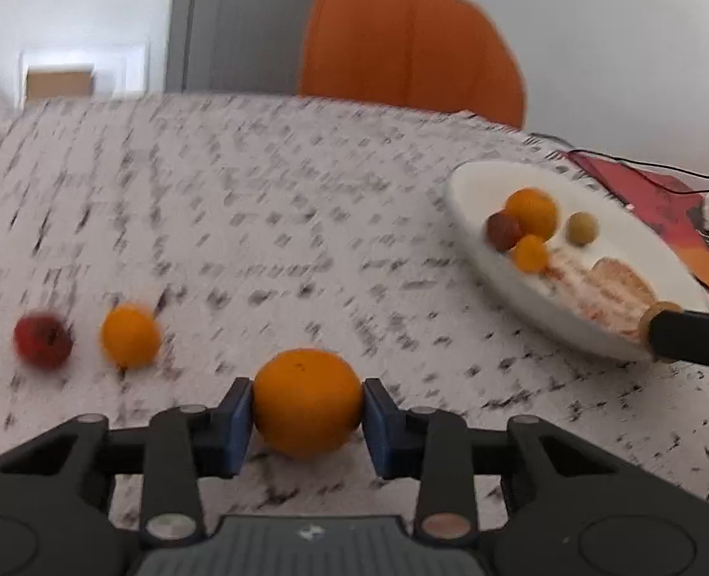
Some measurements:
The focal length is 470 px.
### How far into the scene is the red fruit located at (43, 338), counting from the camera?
0.146 m

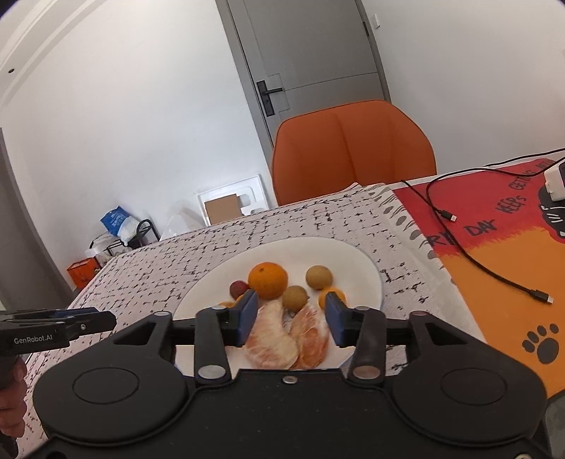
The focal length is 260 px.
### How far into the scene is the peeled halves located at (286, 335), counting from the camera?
0.208 m

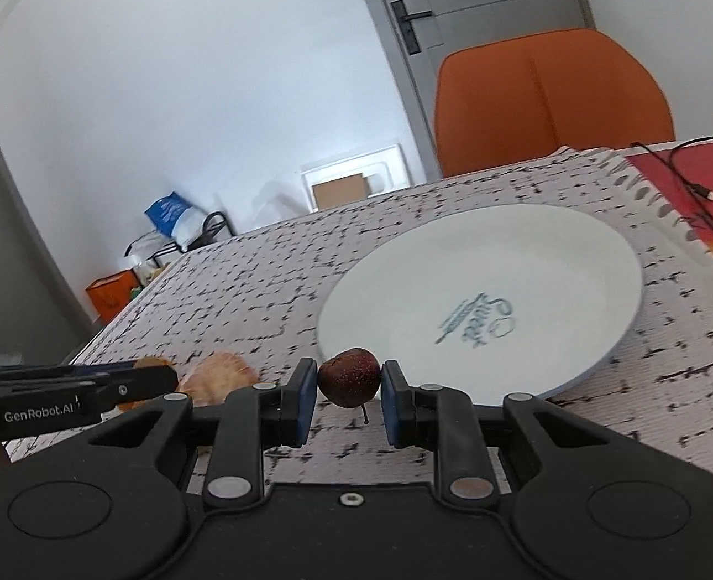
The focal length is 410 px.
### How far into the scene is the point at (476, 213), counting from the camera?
0.318 m

